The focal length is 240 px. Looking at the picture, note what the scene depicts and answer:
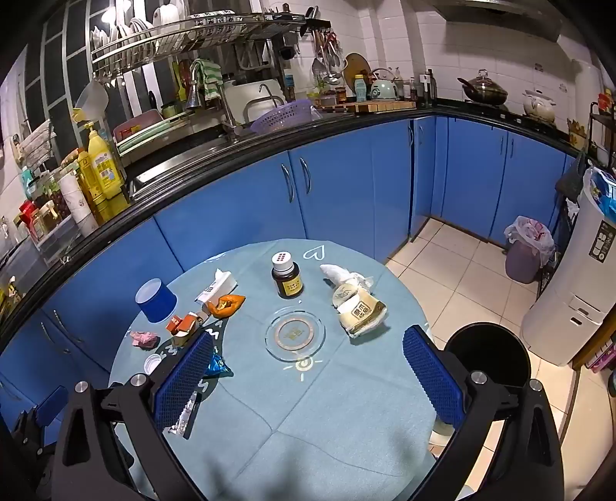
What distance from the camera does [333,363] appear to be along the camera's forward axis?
281 mm

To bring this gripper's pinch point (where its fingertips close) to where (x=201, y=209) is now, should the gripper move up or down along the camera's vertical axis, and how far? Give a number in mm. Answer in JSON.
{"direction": "up", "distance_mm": 156}

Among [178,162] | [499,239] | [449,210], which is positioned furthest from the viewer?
[449,210]

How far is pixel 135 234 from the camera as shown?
39.7 centimetres

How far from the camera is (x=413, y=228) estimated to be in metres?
1.32

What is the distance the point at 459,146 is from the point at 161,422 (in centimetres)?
154.4

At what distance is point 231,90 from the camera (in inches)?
30.92

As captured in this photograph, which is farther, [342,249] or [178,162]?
[178,162]

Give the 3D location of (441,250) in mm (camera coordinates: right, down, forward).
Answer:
(807, -73, 1264)

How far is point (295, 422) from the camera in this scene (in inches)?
8.93

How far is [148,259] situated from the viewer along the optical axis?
43.6 centimetres

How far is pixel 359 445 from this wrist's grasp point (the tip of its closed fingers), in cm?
17.9

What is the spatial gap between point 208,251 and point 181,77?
0.75 metres

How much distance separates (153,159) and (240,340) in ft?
2.81

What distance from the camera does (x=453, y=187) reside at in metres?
1.24

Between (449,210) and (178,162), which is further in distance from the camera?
(449,210)

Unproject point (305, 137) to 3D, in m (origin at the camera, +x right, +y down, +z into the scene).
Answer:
(-0.007, -0.345, 0.587)

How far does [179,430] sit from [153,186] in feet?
1.60

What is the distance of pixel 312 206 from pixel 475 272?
1023 mm

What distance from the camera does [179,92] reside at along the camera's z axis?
64.9cm

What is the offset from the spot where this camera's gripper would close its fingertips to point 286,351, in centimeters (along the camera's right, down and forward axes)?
(-3.1, 8.5, 17.9)

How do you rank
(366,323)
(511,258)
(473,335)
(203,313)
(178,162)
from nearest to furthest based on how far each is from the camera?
1. (366,323)
2. (203,313)
3. (473,335)
4. (178,162)
5. (511,258)

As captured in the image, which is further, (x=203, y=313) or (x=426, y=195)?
(x=426, y=195)

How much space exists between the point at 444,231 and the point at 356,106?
1049mm

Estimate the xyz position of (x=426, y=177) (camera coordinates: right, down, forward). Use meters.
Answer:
(0.708, -0.507, 1.217)

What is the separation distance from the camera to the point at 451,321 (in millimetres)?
908

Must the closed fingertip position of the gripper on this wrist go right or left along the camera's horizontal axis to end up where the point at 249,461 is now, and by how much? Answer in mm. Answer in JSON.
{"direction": "left", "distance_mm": 67}
